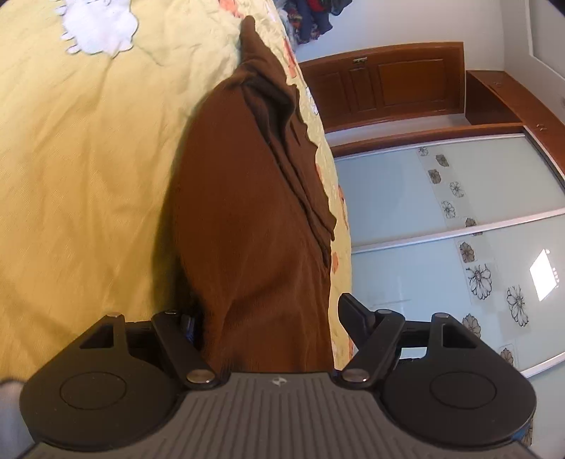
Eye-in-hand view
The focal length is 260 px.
Q1. Going by depth from the camera, is the yellow bedspread at (88,169) the nearer one relative to pixel (387,293)?
A1. Yes.

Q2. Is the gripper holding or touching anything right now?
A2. Its fingers are open at the near end of the brown garment, and it isn't clear whether they are touching it.

Q3. How much depth separates pixel (141,48) from pixel (320,13)?
A3. 1.324 m.

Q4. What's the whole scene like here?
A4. A brown piece of clothing lies stretched out on a yellow bed cover with a printed pattern, with two black gripper fingers in the foreground. To the right are pale, glossy wardrobe panels decorated with flower designs, with brown wooden cabinet doors nearby. The view is strongly curved, as if through a fisheye lens.

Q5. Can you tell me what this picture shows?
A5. A wide-angle view from a gripper shows a brown garment laid out on a yellow bed cover, with a wardrobe in the background.

Q6. Looking at this photo, is pixel (378,381) or pixel (100,89) farther from where the picture was taken?
A6. Pixel (100,89).

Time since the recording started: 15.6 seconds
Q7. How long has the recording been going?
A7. 15.6 seconds

Q8. Is it pixel (387,149) or pixel (147,45) that's closer to the camera?
A8. Pixel (147,45).

